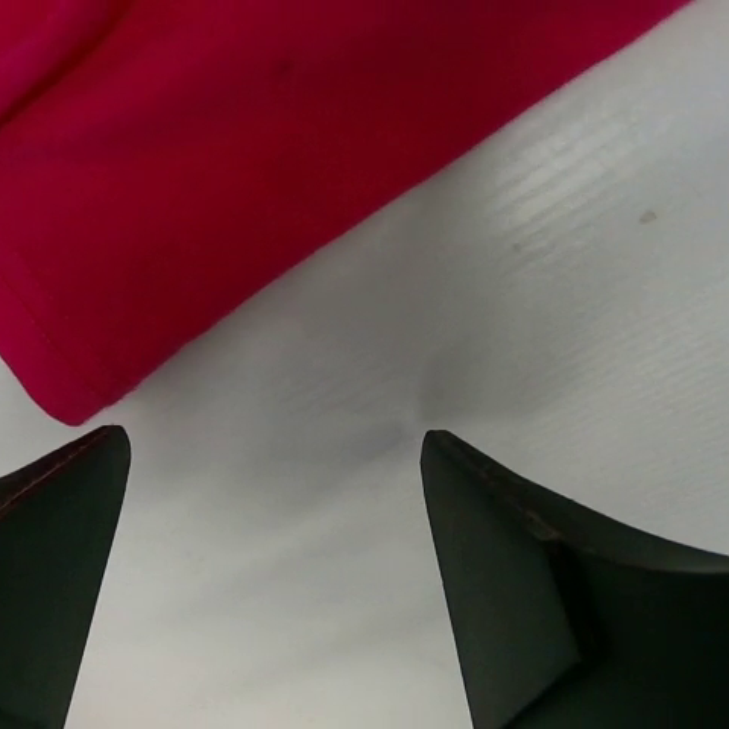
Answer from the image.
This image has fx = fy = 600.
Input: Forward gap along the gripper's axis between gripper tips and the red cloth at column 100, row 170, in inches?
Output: 1.1
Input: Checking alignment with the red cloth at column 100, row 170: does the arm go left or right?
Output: left
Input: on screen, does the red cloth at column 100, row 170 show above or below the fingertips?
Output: above
